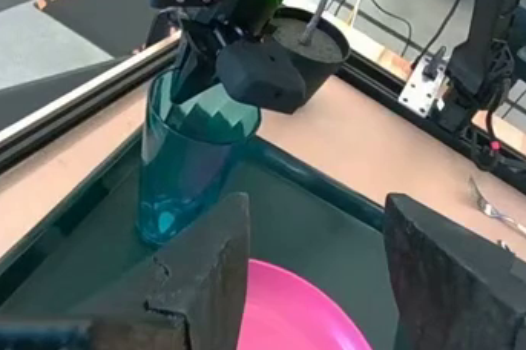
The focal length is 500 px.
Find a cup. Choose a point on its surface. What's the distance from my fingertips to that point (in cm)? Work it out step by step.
Where the fingertips would meet: at (318, 215), depth ≈ 11.0 cm
Cup: at (198, 131), depth ≈ 42.6 cm
Ahead = object depth - fingertip depth = 42.6 - 11.0 = 31.6 cm
Right of the fingertips ≈ -7.3 cm
Down from the fingertips ≈ -1.7 cm
Total distance = √(ahead² + right² + down²) = √(31.6² + (-7.3)² + (-1.7)²) = 32.5 cm
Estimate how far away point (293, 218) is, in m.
0.583
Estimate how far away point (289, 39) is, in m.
0.723
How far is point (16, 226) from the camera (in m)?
0.464
